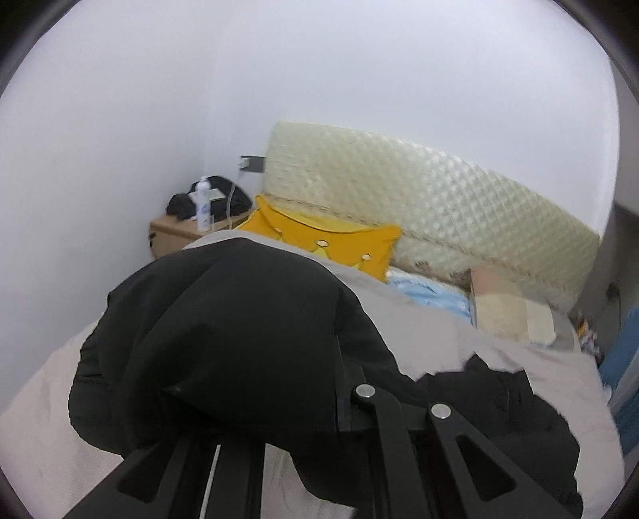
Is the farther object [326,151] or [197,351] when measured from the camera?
[326,151]

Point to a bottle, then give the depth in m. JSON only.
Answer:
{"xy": [203, 204], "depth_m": 0.880}

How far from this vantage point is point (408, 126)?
0.836 metres

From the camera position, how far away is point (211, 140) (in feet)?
3.757

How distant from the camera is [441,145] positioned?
0.822 m

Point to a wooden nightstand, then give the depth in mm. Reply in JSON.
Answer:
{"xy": [176, 234], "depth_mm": 927}

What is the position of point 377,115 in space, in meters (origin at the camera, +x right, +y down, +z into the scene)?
(0.254, -0.692, 0.858)

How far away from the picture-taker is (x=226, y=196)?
111.9 centimetres

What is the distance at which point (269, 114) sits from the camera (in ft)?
3.266

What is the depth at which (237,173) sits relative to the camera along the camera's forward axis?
118.8cm

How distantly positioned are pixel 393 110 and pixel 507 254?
0.790 meters

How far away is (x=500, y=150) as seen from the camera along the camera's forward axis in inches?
28.71

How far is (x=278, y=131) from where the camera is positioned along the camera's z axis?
0.947 m

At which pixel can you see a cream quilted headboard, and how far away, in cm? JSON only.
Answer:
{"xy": [419, 208], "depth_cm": 90.0}

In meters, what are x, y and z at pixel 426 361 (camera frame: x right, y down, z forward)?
(0.254, 0.195, 0.509)

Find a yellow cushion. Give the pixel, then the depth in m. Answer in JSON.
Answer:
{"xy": [320, 244], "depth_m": 0.889}

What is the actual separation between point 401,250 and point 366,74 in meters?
0.814

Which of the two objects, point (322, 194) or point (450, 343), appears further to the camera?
point (322, 194)

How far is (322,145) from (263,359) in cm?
102.8

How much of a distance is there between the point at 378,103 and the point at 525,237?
0.864 m

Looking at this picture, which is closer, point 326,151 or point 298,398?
point 298,398
